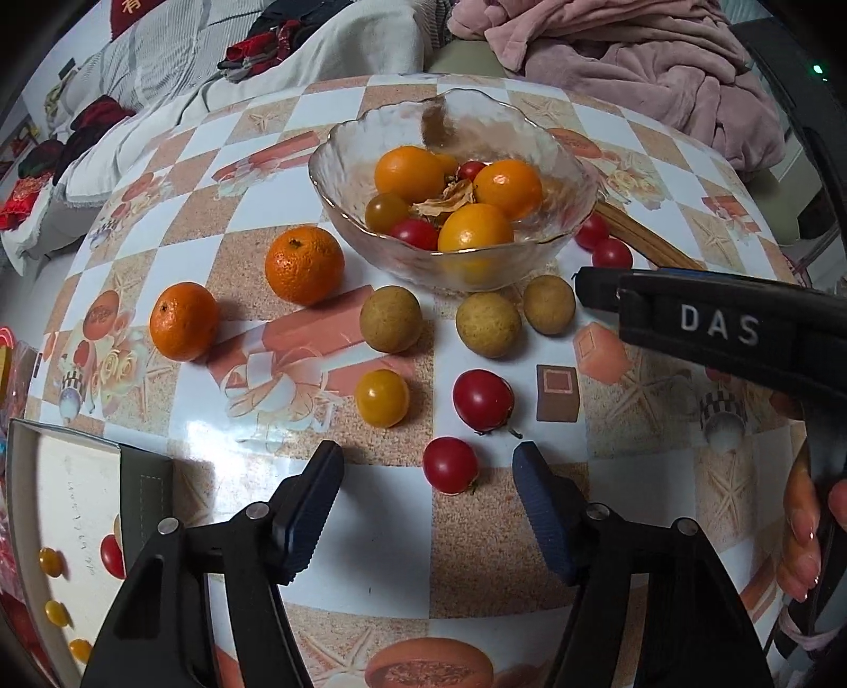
The breadth of the yellow cherry tomato at (380, 395) is about 0.8 in.
The distance from the camera to the yellow cherry tomato at (380, 395) comes out to 4.5 in.
